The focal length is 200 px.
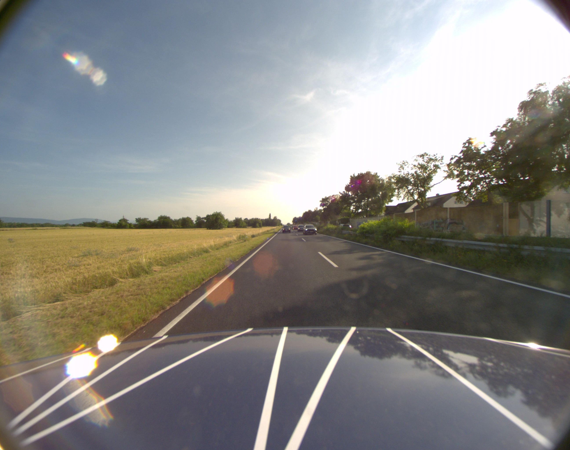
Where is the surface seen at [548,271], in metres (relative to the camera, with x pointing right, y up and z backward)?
(7.03, -1.24, -5.28)

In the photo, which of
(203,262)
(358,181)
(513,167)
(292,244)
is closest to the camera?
(203,262)

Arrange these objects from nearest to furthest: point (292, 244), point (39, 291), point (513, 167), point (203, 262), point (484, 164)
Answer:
point (39, 291) → point (203, 262) → point (292, 244) → point (513, 167) → point (484, 164)

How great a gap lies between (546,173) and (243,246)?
28053 mm

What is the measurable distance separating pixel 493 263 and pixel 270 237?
2328cm

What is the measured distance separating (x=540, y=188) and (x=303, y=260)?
26.0 meters

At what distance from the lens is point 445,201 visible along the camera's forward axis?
5146cm

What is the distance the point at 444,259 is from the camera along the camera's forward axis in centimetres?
810

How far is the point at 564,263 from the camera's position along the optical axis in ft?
16.6

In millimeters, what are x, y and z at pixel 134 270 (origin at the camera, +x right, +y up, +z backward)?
(-7142, -2184, -9507)

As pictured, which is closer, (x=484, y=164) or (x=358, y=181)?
(x=484, y=164)

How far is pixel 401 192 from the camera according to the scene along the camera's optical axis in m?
36.8

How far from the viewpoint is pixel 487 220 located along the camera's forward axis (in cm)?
1918

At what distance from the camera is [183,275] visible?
7184 millimetres

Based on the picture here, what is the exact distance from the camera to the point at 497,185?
20971mm

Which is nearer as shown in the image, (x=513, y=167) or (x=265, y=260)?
(x=265, y=260)

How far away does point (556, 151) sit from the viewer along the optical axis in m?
16.4

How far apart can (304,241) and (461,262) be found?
42.5 ft

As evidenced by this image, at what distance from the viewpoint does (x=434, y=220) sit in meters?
26.1

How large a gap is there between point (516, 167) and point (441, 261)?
2047 centimetres

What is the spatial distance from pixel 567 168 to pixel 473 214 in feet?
21.9

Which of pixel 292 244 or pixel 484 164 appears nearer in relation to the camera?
pixel 292 244

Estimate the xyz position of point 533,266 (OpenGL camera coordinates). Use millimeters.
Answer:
(7068, -1181, -5626)
